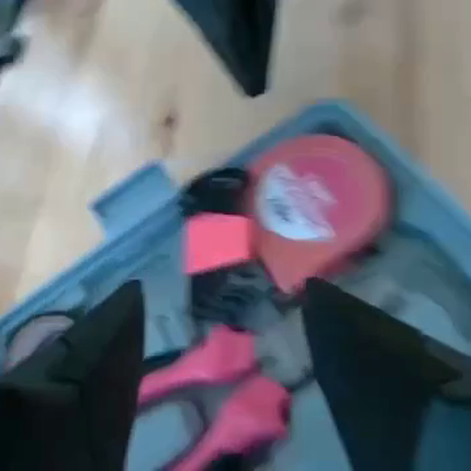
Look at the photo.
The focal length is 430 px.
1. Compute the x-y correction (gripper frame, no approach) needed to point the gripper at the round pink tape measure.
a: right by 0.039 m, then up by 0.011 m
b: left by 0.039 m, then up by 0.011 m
a
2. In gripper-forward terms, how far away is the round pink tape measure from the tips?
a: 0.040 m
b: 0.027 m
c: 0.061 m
c
